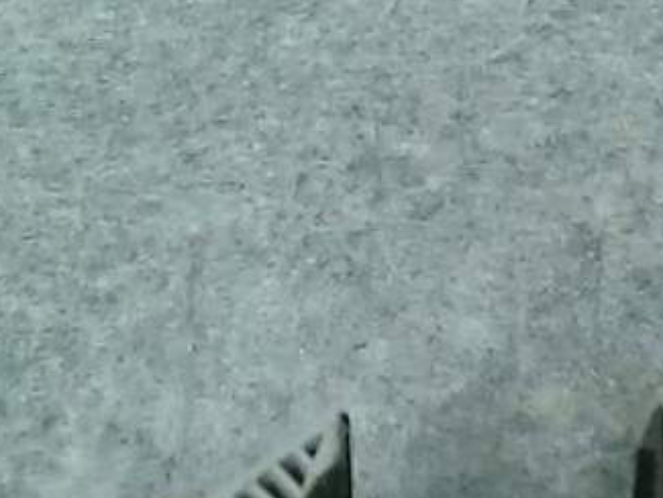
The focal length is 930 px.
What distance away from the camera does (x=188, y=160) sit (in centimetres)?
21.3

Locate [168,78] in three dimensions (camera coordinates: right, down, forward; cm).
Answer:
(-3.8, -4.0, 22.3)

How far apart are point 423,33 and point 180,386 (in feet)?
0.337

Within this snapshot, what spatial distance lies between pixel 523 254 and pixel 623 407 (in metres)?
0.039

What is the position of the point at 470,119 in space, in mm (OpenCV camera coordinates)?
(32, -30, 215)

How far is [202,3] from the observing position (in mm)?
232

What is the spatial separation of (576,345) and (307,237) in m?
0.062

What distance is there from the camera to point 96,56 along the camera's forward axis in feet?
0.743

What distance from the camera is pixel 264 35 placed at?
228 mm

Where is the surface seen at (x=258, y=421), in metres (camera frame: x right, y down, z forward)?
(-0.015, 0.034, 0.186)

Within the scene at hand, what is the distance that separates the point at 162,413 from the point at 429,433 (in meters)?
0.053

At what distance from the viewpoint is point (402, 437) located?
0.604ft

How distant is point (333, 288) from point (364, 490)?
0.043m

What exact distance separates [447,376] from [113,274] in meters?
0.074

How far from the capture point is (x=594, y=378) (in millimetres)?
187

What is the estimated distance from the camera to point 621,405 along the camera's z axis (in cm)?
18.4

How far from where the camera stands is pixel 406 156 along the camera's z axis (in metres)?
0.211

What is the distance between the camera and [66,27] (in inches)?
9.07
